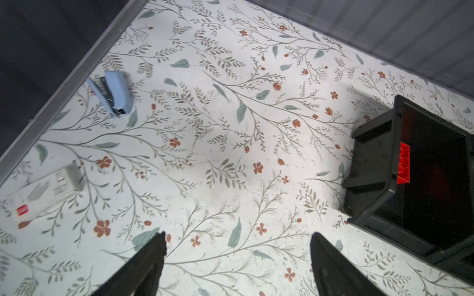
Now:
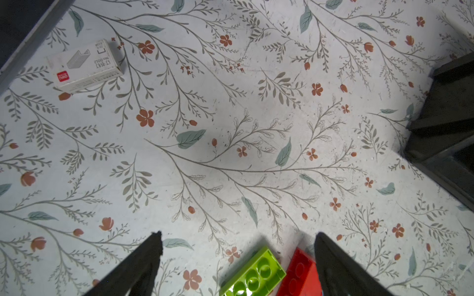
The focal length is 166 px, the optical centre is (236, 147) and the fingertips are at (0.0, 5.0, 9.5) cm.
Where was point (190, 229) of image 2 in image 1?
out of view
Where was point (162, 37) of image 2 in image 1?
[118, 151]
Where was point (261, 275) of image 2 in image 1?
out of view
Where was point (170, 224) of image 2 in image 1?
out of view
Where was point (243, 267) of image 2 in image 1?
out of view
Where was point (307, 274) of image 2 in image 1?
out of view
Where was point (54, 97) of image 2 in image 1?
[13, 227]
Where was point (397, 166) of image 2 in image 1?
[340, 222]
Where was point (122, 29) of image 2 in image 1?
[83, 151]
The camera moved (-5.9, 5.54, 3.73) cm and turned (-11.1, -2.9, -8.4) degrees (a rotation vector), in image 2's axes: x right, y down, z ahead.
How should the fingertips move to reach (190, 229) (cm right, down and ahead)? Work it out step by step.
Match in image 1: out of view, so can't triangulate
Depth ≈ 17.2 cm
Right of the camera ≈ -4.8 cm
Down from the camera ≈ 7.9 cm
From the fingertips = (right, down, depth) - fingertips = (-4.8, 7.9, 17.2) - (0.0, 5.0, 9.5) = (-4.8, 2.9, 7.7) cm
Between the fingers? no
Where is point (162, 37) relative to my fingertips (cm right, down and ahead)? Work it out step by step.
Match in image 1: (118, 151)
Lens distortion: small, but non-square pixels can throw off triangulation
Depth ≈ 18.9 cm
Right of the camera ≈ -8.5 cm
Down from the camera ≈ -11.8 cm
From the fingertips = (right, down, depth) - fingertips = (-8.5, -11.8, 18.9) - (0.0, 5.0, 9.5) = (-8.5, -16.8, 9.4) cm
Between the fingers? no
